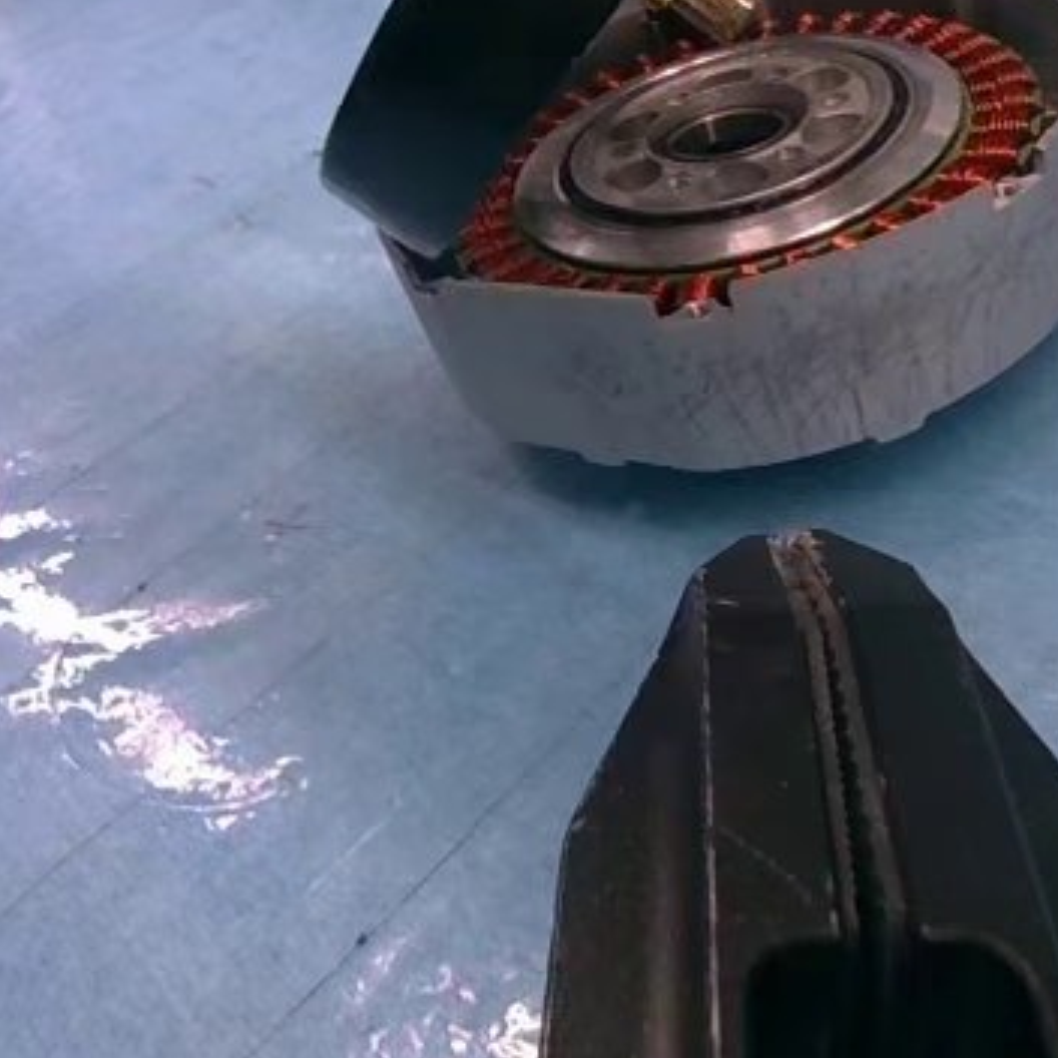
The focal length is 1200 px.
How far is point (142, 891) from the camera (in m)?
0.13
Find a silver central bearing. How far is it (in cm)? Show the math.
Pixel: (758, 148)
Opposite edges: (514, 213), (967, 92)
Span in the image = √((967 − 514)² + (213 − 92)²) = 469 px
Actual span ≈ 6.0 cm
Distance = focal length × actual span / span in the image = 1200 × 6.0 / 469 = 15.4 cm
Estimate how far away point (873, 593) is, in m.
0.08
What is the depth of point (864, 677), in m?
0.07
